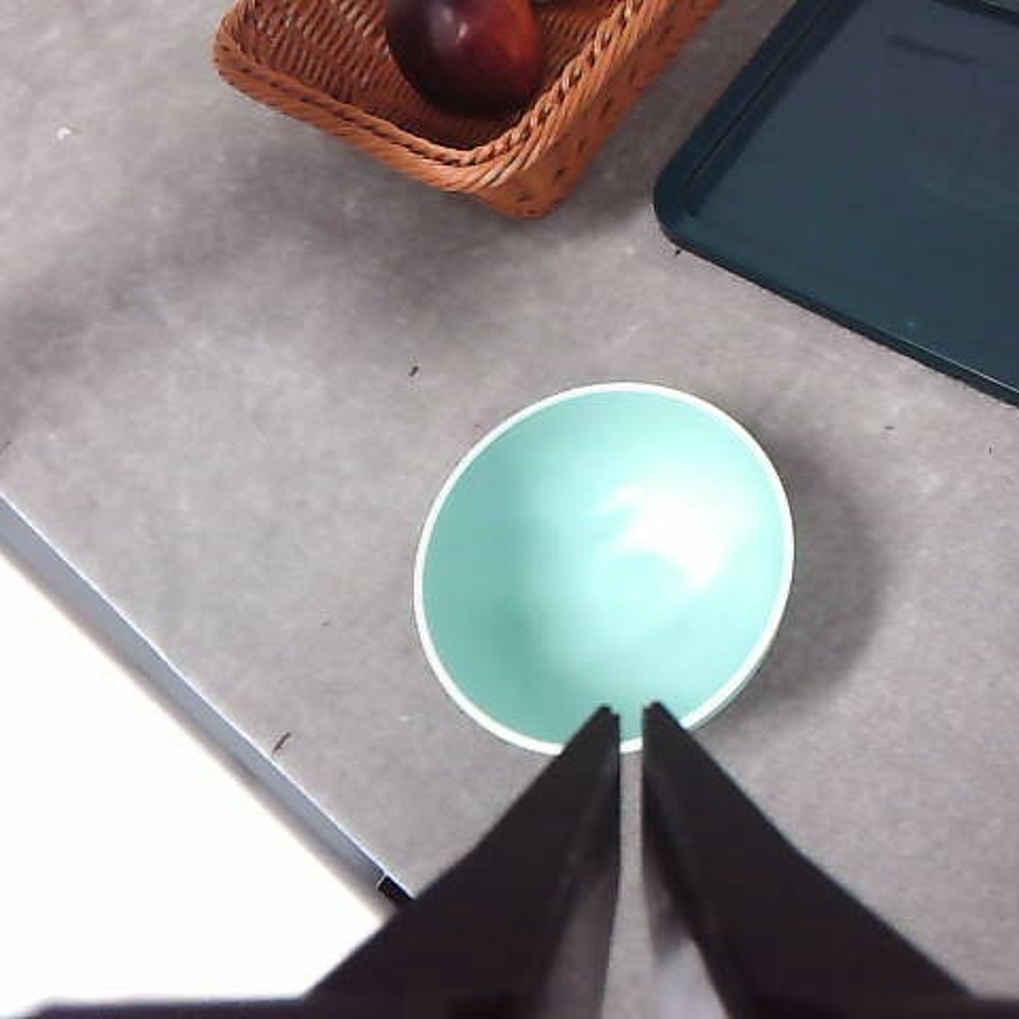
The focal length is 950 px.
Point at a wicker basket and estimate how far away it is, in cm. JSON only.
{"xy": [548, 132], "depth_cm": 36.0}
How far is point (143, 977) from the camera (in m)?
0.332
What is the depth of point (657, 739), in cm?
10.9
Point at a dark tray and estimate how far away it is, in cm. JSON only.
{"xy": [1013, 213], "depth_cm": 35.9}
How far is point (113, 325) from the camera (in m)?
0.465
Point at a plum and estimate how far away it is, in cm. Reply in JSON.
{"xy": [465, 47], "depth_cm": 39.7}
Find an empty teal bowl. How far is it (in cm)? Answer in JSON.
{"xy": [606, 557], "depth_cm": 35.0}
